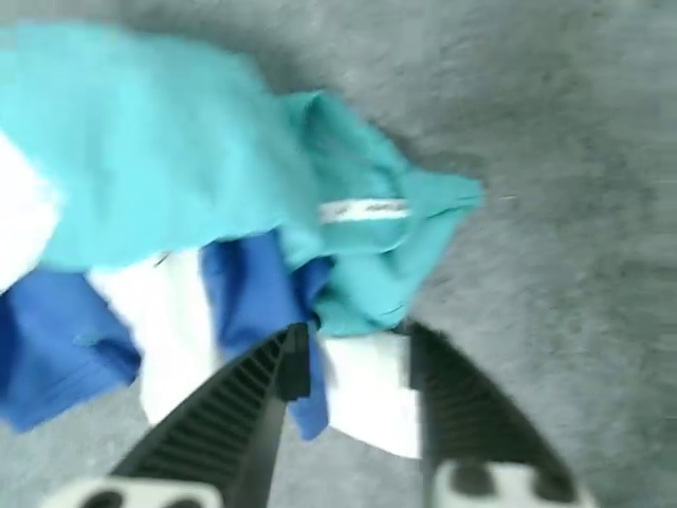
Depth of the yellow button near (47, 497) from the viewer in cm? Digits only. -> Not in view
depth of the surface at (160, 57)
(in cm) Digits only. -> 19.2
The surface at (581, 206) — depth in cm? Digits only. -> 24.1
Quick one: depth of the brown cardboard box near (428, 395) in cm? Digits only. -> No brown cardboard box in view
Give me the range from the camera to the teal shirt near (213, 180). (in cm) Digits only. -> 17.6
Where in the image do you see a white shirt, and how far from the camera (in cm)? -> (370, 393), 23.4 cm
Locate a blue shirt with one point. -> (255, 307)
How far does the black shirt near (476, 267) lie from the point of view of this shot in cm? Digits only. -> No black shirt in view
